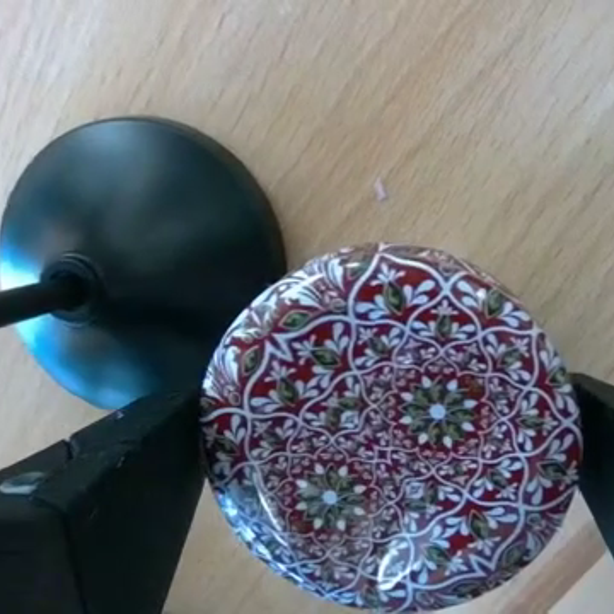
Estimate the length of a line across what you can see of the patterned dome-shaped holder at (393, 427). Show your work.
Physical size ≈ 6.1 cm
Edge pixels: (237, 534), (541, 332)
Apparent size = √((541 - 237)² + (534 - 332)²) = 365 px
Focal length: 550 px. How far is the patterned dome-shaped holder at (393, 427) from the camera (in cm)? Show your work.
Distance from the camera = focal length × physical size / apparent size = 550 × 6.1 / 365 = 9.2 cm
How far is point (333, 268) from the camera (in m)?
0.09
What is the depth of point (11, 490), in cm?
6.3
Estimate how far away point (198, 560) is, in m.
0.15
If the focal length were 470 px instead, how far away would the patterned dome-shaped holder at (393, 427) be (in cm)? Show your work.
Distance from the camera = focal length × physical size / apparent size = 470 × 6.1 / 365 = 7.9 cm
